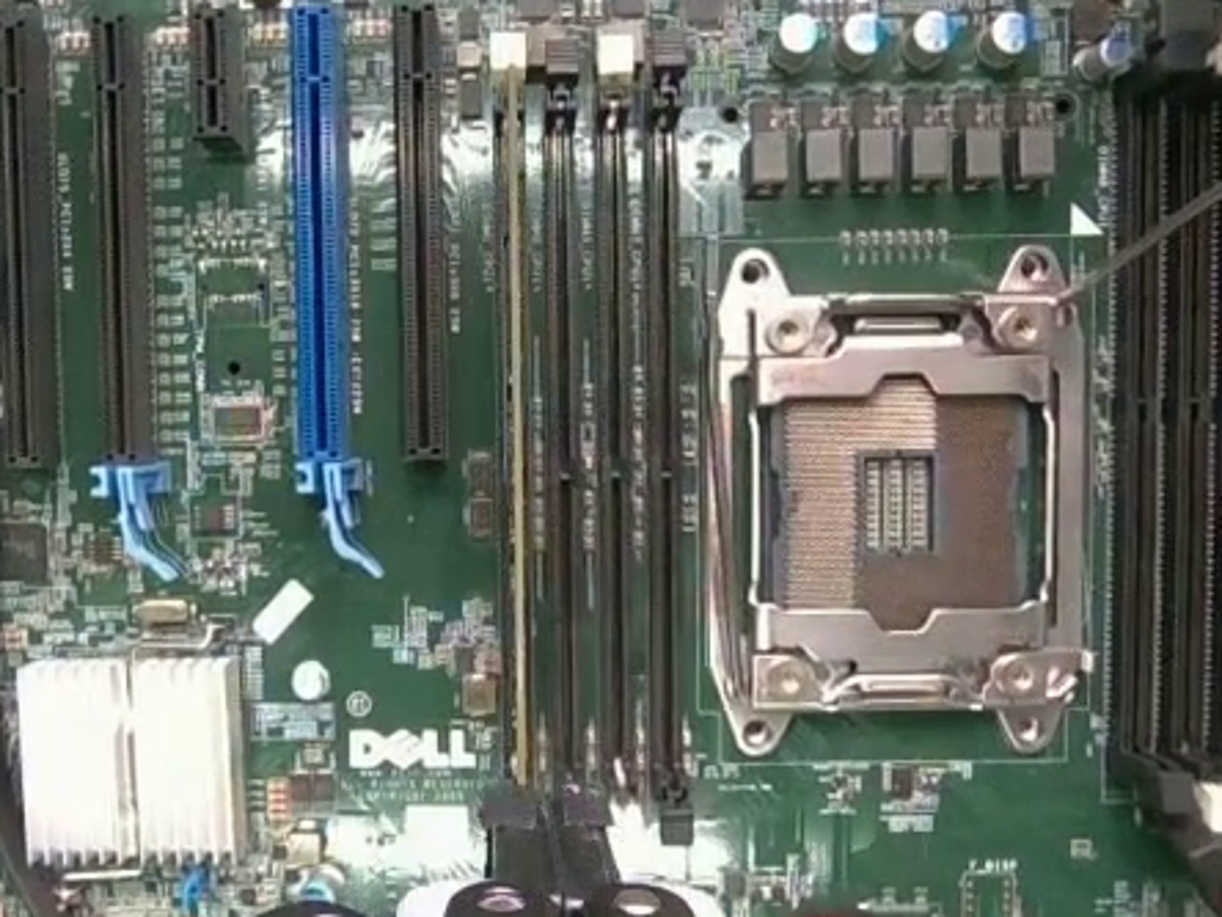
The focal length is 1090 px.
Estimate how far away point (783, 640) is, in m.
0.218
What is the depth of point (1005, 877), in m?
0.225
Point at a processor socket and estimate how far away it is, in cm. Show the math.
Pixel: (898, 469)
Edges: (894, 297), (899, 710)
Size in the image = √((899 - 894)² + (710 - 297)²) = 413 px
Real size ≈ 8.3 cm
Depth = focal length × real size / size in the image = 1090 × 8.3 / 413 = 21.9 cm
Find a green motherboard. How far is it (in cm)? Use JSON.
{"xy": [593, 133], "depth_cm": 21.7}
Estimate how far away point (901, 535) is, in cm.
22.0
